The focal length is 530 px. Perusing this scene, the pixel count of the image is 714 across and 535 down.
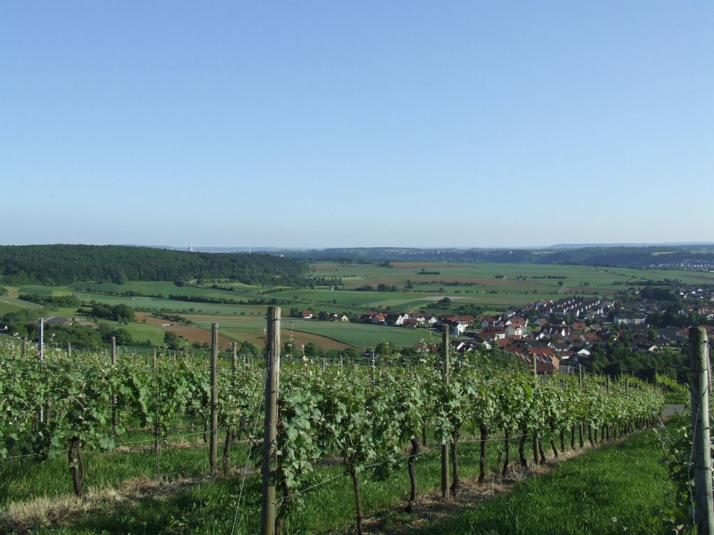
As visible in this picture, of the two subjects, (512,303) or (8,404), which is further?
(512,303)

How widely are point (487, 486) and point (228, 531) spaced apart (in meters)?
4.54

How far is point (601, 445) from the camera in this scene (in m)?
15.4

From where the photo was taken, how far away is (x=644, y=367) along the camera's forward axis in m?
34.9

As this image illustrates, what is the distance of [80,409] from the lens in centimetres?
695

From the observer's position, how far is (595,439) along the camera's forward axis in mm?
15828

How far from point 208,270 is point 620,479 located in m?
58.8

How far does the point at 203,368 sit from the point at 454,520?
22.0 ft

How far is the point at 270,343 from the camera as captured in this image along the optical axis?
4434mm

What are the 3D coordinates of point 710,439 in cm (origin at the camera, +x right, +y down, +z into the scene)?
(252, 122, 377)

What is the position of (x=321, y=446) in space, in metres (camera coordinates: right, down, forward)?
(-0.37, 1.91, 5.61)

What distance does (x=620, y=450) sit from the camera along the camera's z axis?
1194 centimetres

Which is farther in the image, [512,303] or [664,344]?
[512,303]

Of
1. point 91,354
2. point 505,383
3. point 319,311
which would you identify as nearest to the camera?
point 505,383

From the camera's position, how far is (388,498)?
6.91 metres

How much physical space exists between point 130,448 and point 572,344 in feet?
118

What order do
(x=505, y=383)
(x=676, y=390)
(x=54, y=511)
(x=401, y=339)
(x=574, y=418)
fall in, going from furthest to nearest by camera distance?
(x=676, y=390)
(x=401, y=339)
(x=574, y=418)
(x=505, y=383)
(x=54, y=511)

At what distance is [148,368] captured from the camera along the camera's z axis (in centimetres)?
1200

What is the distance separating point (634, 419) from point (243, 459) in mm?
17489

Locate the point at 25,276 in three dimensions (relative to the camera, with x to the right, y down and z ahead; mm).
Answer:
(-29628, 779, 47250)

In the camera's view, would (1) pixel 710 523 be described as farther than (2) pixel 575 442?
No

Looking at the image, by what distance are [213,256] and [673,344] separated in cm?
5033

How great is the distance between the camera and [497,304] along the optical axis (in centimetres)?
5556
